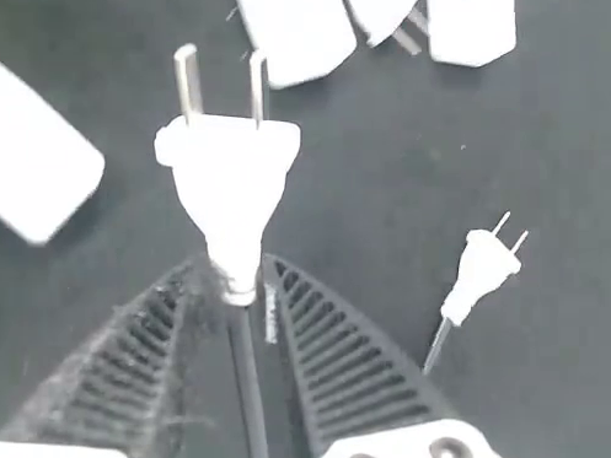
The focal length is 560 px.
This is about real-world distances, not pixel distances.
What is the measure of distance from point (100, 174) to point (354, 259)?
10.4 cm

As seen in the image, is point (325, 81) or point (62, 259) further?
point (325, 81)

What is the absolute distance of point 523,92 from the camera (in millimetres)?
270

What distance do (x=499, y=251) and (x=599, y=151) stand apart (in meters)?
0.083

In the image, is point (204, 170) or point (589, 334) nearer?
point (204, 170)

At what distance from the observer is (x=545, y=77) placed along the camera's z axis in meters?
0.276

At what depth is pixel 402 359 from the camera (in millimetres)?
97

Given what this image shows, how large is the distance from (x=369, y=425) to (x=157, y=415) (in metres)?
0.032

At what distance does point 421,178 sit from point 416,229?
0.022 metres

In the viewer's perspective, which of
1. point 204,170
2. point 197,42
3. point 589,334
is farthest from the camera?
point 589,334

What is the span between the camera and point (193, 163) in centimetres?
12.7

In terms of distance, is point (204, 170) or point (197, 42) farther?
point (197, 42)

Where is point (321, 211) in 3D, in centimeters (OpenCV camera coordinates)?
(0.6, -0.7, 22.3)

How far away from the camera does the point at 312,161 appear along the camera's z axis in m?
0.223

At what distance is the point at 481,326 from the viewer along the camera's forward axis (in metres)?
0.251

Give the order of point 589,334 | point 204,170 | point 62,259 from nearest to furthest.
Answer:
point 204,170 < point 62,259 < point 589,334

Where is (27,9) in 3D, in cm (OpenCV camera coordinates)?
(-9.4, -7.5, 18.3)

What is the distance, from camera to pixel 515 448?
10.00 inches

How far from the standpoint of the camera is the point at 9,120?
0.538ft

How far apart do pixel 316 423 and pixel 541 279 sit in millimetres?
211

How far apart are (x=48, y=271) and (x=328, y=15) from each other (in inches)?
5.36

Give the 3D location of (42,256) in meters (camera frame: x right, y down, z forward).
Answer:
(-0.086, 0.009, 0.181)

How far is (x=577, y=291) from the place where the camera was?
10.84 inches
